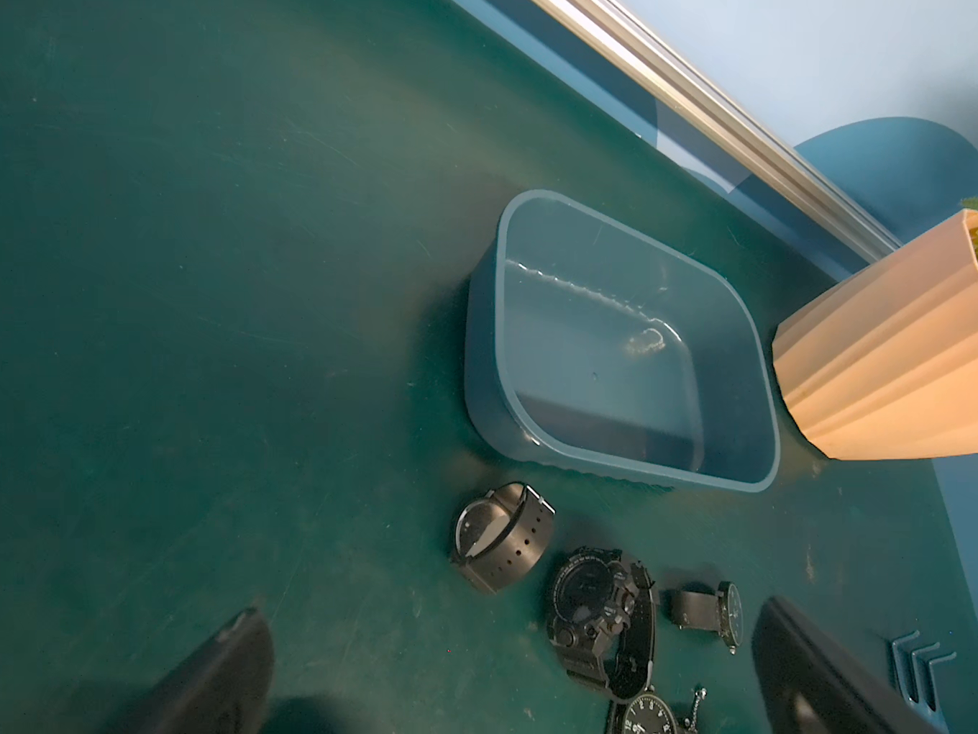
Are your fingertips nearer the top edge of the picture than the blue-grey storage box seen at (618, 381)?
No.
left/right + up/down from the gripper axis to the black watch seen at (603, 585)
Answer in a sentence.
Move 4.8 cm right and 14.8 cm down.
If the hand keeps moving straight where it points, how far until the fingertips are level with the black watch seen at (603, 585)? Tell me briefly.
About 11.0 cm.
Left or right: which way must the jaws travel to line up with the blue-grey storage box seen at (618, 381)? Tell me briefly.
Right, that's it.
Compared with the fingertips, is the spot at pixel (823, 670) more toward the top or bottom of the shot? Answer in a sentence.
The spot at pixel (823, 670) is nearer the bottom of the shot than the fingertips.
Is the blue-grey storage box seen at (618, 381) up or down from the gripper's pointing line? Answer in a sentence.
Move the gripper down.
